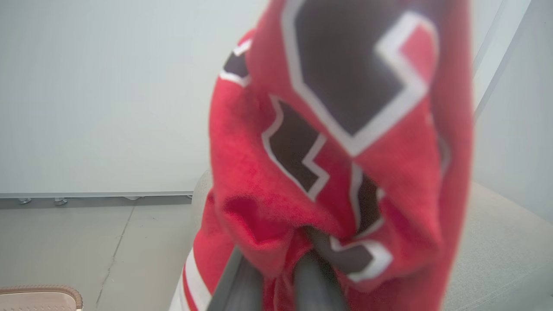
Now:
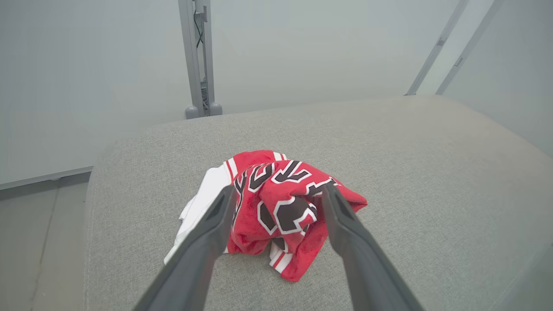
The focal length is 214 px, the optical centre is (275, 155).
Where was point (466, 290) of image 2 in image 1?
[476, 257]
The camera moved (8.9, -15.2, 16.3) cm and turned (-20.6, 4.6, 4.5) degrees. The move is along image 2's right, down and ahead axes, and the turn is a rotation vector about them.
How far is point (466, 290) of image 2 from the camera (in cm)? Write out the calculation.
Match in image 1: (476, 257)
Lens distortion: too large to triangulate
Depth by eye ≈ 24.4 cm
